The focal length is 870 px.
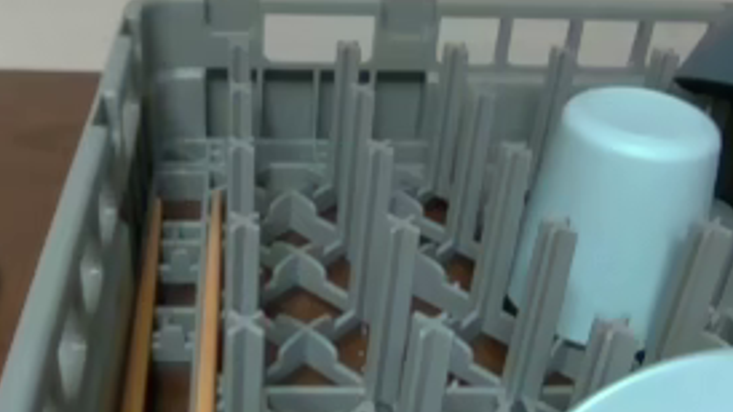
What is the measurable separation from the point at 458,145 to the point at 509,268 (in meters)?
0.109

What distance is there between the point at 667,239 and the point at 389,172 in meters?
0.105

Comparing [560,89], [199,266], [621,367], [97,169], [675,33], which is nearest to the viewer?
[97,169]

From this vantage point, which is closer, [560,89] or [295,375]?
[295,375]

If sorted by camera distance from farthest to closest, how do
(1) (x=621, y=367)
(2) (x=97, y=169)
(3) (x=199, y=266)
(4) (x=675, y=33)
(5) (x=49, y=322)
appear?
1. (4) (x=675, y=33)
2. (3) (x=199, y=266)
3. (1) (x=621, y=367)
4. (2) (x=97, y=169)
5. (5) (x=49, y=322)

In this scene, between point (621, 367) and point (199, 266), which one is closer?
point (621, 367)

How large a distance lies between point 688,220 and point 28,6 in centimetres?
44.9

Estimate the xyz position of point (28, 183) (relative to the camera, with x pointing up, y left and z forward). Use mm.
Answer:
(13, 190, 467)

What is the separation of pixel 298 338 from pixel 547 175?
0.389 ft

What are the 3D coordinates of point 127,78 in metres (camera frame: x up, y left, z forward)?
(0.057, 0.107, 0.378)

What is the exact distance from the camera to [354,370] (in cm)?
35.5

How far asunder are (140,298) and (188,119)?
0.457ft

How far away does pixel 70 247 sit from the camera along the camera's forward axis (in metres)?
0.253

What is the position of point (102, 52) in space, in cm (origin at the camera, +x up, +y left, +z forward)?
(10.9, 18.8, 59.9)

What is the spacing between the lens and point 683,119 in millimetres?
343

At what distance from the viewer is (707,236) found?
32.4 cm

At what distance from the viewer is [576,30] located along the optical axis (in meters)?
0.484

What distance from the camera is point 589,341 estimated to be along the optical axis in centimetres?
33.8

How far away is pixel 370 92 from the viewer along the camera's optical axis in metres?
0.391

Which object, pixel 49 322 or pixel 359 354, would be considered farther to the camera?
pixel 359 354

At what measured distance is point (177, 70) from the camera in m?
0.460

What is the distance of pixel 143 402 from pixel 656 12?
1.122 feet

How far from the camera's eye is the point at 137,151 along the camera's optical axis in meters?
0.388
